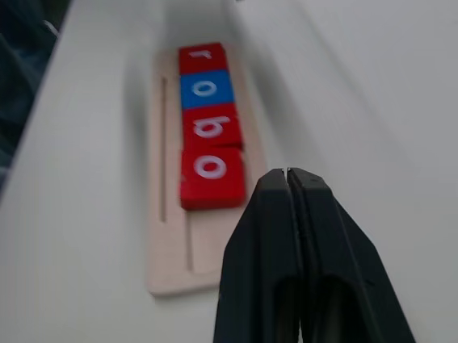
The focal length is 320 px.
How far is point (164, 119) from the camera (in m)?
0.201
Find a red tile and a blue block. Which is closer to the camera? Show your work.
Red tile: at (212, 171), depth ≈ 15.9 cm
Blue block: at (203, 89), depth ≈ 19.4 cm
Comparison: 15.9 < 19.4
Closer to the camera: red tile
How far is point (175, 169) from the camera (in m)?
0.176
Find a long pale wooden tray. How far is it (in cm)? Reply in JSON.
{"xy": [187, 241], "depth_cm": 15.2}
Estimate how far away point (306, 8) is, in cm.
28.3
